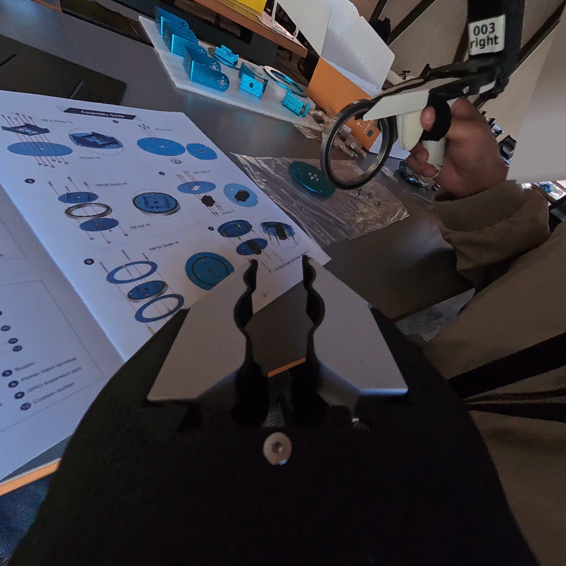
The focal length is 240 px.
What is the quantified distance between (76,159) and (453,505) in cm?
29.4

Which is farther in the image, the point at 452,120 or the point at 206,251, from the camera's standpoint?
the point at 452,120

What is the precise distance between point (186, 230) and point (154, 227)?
2.5 centimetres

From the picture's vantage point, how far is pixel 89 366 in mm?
121

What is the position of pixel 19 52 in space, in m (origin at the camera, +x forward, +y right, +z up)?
(0.253, -0.280, 0.246)

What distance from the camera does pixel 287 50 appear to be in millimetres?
4112

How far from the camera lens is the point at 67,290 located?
0.453 ft

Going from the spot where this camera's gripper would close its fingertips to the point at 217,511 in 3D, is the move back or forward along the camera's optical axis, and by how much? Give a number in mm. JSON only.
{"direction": "back", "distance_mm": 111}

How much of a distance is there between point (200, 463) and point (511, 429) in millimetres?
282

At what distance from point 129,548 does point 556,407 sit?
0.253 metres

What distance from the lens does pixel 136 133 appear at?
0.836ft

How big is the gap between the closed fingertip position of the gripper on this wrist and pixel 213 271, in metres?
0.070

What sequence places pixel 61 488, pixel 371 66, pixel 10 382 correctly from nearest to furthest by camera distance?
pixel 61 488 → pixel 10 382 → pixel 371 66

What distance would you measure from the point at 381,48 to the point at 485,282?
2.936ft

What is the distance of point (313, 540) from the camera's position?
3.9 centimetres

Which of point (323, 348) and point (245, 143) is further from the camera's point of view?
point (245, 143)

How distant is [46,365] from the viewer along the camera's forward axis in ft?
0.364

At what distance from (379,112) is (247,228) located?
0.188 metres

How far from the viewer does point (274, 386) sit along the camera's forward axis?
0.180m

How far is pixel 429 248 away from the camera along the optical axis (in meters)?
0.407

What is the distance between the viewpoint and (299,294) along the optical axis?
0.722 feet

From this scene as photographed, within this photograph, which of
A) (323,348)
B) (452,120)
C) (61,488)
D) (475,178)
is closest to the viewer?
(61,488)

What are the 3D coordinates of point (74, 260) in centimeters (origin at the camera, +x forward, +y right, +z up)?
(15.0, -13.2, 1.4)

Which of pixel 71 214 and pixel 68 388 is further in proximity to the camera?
pixel 71 214

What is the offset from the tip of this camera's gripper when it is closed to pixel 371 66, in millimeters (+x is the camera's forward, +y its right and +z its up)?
(686, 312, 750)

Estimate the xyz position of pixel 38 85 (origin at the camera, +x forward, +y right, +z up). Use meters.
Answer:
(0.234, -0.242, 0.195)

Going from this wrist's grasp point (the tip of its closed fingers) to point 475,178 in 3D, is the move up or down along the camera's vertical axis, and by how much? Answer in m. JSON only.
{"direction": "up", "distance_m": 0.122}
